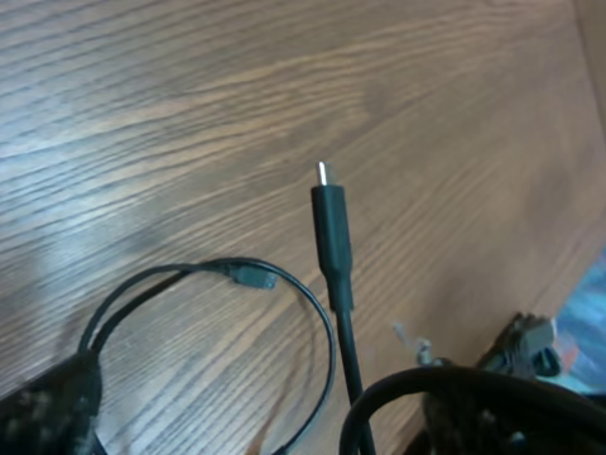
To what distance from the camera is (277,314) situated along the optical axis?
31.4cm

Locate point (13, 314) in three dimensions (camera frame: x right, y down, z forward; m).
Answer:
(-0.158, 0.047, 0.210)

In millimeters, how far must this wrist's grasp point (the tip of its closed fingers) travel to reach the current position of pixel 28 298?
187

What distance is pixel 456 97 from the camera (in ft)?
1.556

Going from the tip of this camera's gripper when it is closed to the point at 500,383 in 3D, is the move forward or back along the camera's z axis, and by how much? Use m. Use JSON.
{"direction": "back", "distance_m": 0.020}

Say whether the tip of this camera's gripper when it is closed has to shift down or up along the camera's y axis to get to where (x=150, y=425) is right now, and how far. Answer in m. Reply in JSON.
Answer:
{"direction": "down", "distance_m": 0.092}

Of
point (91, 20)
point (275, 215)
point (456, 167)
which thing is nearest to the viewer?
point (91, 20)

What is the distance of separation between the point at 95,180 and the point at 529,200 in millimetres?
536

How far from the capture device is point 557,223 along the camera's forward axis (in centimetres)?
61.3

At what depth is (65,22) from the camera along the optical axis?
0.762 ft

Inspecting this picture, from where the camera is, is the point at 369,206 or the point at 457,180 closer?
the point at 369,206

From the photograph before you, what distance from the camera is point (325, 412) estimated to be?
337 mm

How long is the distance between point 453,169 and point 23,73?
406 mm

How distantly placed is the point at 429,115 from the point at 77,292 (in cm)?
37.4

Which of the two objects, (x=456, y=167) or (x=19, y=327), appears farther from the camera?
(x=456, y=167)

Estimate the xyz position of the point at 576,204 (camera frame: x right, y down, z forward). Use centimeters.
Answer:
(41.5, -3.6, 65.5)

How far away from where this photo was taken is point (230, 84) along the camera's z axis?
0.981 feet

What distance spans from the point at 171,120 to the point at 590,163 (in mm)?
698

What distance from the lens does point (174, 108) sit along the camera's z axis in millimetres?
272

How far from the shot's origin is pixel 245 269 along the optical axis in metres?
0.298

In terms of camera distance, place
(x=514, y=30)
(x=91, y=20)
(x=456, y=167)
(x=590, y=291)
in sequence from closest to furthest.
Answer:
1. (x=91, y=20)
2. (x=456, y=167)
3. (x=514, y=30)
4. (x=590, y=291)

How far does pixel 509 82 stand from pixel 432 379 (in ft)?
1.833

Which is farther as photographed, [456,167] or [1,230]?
[456,167]

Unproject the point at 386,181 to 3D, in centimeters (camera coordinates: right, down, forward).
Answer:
(7.8, -4.4, 39.7)

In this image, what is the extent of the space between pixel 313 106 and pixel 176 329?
0.684 ft

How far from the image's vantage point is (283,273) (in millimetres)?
318

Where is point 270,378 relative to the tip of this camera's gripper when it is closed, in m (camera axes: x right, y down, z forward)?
(-0.016, 0.080, 0.213)
